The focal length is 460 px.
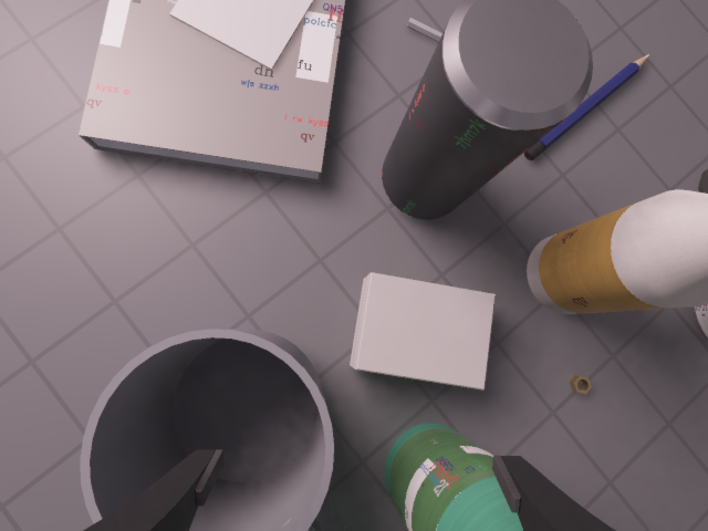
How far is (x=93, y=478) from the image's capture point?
0.506 ft

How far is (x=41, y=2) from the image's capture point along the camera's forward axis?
0.906 feet

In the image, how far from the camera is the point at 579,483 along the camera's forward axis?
269 millimetres

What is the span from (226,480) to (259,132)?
0.619ft

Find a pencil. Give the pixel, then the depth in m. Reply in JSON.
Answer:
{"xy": [585, 108], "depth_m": 0.295}

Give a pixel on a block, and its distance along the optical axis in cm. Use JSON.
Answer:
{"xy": [423, 331], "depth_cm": 23.9}

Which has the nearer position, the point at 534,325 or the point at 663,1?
the point at 534,325

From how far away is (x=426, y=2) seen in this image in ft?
0.99

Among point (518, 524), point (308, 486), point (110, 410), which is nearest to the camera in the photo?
point (518, 524)

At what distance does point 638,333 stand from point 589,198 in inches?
3.49

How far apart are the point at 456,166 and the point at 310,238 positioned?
0.11 m

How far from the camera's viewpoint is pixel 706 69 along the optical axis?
31.7 centimetres

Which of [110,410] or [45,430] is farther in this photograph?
[45,430]

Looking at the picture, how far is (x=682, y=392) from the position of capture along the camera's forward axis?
0.28 m

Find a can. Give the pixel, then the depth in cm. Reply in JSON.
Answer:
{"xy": [486, 101], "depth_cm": 15.0}

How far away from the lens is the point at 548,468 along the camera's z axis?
0.27 m

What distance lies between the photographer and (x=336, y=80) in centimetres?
28.9

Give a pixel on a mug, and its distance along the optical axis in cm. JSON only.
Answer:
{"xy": [214, 415], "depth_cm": 25.0}

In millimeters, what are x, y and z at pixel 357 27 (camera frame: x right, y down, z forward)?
(2, -151, 295)

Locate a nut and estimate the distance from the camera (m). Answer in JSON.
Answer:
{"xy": [584, 387], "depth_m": 0.276}

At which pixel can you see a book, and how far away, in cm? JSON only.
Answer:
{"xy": [211, 93], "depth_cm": 25.8}

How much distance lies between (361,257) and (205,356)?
104 mm

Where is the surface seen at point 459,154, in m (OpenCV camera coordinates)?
(0.041, -0.043, 0.182)
